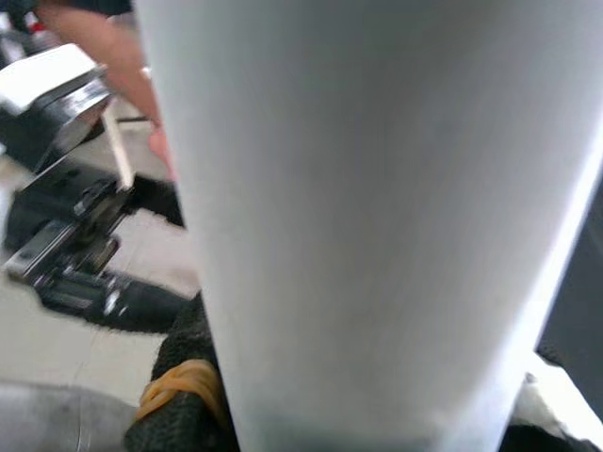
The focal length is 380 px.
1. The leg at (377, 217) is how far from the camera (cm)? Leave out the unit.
4
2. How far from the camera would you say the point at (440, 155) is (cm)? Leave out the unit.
4
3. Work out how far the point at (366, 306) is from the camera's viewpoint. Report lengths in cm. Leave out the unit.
5
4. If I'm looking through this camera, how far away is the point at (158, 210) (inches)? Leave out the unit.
8
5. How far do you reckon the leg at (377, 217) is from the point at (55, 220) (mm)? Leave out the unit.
173
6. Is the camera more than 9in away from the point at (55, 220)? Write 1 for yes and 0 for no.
0
